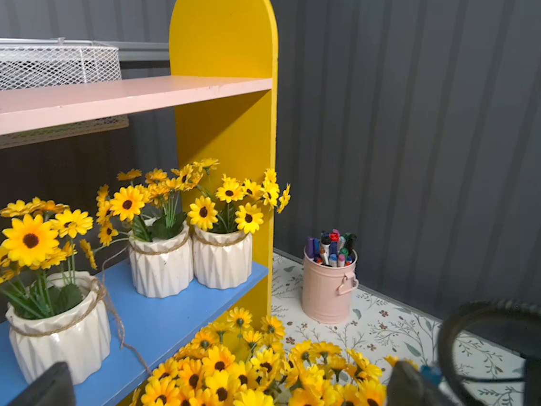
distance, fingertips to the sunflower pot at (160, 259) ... 350 millimeters
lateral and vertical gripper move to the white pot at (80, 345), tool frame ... 149 millimeters to the left and 185 millimeters down
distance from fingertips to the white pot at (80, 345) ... 288 millimeters
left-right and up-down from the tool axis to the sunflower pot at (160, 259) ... 92 millimeters to the left and 180 millimeters down
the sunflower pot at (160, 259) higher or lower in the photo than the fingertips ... higher
